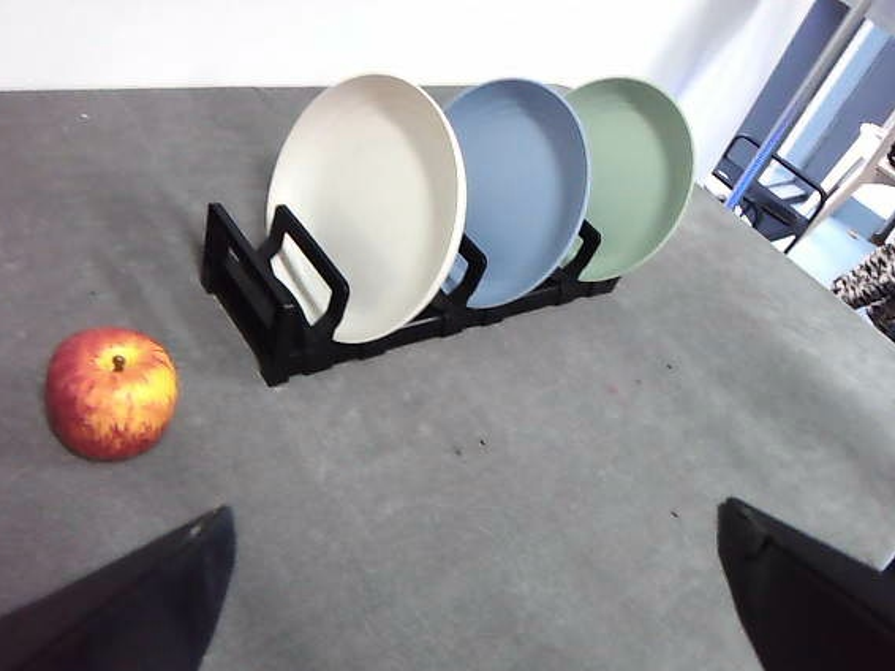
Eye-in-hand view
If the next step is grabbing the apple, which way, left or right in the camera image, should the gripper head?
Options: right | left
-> left
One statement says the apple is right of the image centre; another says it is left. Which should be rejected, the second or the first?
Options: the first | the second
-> the first
